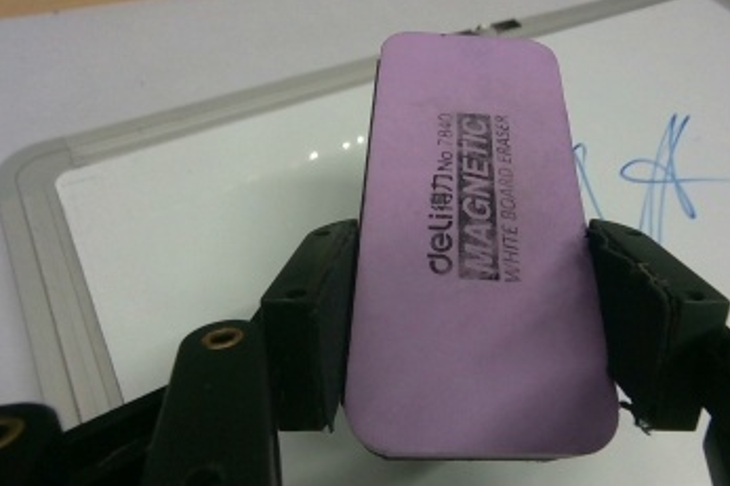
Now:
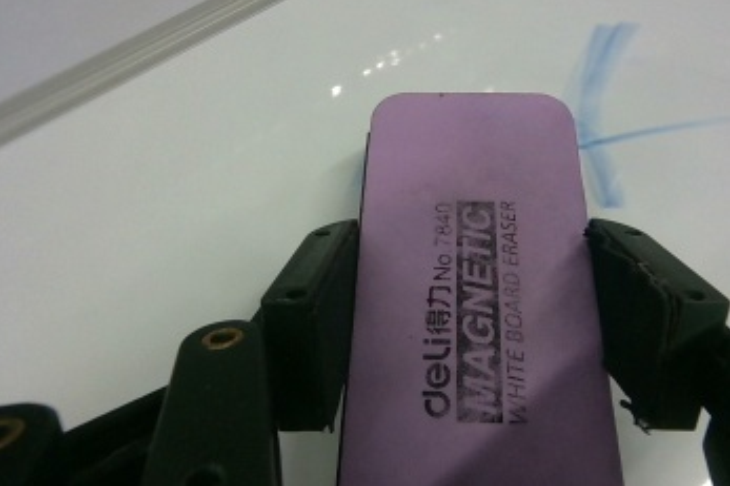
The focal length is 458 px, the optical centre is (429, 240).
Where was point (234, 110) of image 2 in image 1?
hidden
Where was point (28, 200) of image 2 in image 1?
[296, 143]
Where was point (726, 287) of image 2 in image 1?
out of view
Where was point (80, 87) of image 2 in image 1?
[325, 78]
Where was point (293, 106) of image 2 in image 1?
hidden
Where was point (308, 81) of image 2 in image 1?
hidden
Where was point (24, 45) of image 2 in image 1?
[265, 43]
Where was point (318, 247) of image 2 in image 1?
on the gripper
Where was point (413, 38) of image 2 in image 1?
hidden
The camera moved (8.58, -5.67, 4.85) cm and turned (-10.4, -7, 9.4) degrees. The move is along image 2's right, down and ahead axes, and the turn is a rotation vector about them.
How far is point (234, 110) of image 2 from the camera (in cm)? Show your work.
In image 1: hidden, so can't triangulate
Depth by eye ~ 15.6 cm
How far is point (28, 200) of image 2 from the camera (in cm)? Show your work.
In image 1: (296, 143)
Lens distortion: small
With the camera's turn undone = (296, 143) rotated by (10.4, 7, -9.4) degrees = (328, 76)
Shift in x = 328 - 28 = 300 px
Pixels from centre = 328 - 429 = -101 px
Depth = (focal length * move right - pixels from centre * move ahead) / shift = (458 * 8.58 - (-101) * 4.85) / 300 = (3929.64 - (-489.85)) / 300 = 4419.49 / 300 = 14.7 cm
